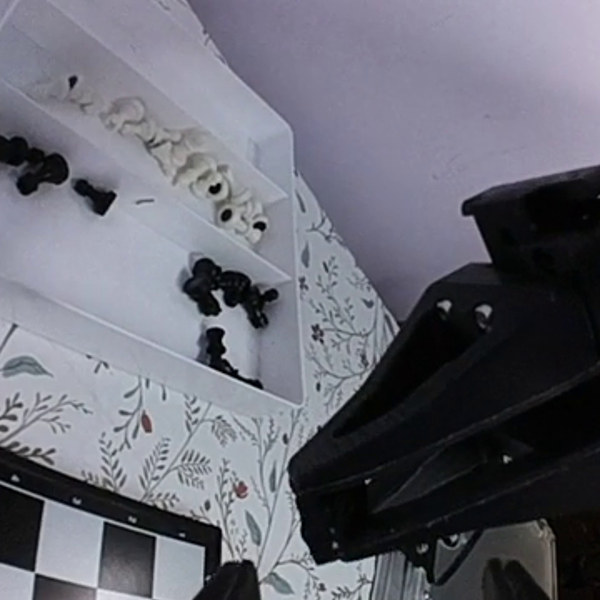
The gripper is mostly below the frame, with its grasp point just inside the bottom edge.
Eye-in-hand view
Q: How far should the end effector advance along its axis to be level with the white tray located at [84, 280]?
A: 19.3cm
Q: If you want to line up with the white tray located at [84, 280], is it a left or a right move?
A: Left
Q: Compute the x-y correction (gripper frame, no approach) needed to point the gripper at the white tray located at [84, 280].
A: Left by 15.4cm, down by 2.4cm
